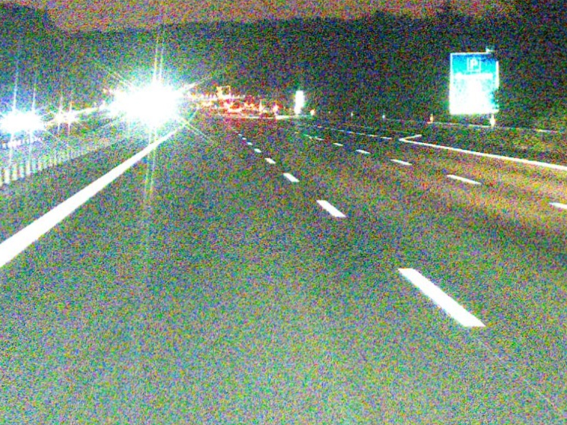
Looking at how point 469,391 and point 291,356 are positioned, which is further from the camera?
point 291,356

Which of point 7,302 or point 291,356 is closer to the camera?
point 291,356

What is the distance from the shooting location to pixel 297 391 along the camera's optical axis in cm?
1394

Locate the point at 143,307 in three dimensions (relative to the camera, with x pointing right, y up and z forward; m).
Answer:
(-1.04, -0.71, 19.46)

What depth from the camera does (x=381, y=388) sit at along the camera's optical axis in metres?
14.0

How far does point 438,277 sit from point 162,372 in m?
8.78

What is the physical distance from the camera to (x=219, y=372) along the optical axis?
48.9 feet

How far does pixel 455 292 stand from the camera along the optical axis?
2140cm

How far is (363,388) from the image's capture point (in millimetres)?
14207

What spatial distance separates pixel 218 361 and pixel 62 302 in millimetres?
4278

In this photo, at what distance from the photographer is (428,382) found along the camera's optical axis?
47.7ft

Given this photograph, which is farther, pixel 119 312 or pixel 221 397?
pixel 119 312

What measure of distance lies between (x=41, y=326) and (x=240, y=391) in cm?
436

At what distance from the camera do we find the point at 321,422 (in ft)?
41.5

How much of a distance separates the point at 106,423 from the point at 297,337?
16.0ft

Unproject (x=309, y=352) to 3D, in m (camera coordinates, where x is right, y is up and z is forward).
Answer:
(0.16, -0.86, 16.17)

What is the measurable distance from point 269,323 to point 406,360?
2704 millimetres

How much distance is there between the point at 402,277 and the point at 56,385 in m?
9.44

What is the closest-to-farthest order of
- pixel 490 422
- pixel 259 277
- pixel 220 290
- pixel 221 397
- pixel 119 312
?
pixel 490 422
pixel 221 397
pixel 119 312
pixel 220 290
pixel 259 277

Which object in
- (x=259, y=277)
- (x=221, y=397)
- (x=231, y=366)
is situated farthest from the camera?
(x=259, y=277)

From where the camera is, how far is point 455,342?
55.8 ft

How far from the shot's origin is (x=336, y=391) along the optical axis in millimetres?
13989

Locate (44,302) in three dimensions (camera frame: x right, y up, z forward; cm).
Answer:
(-178, -67, 1946)
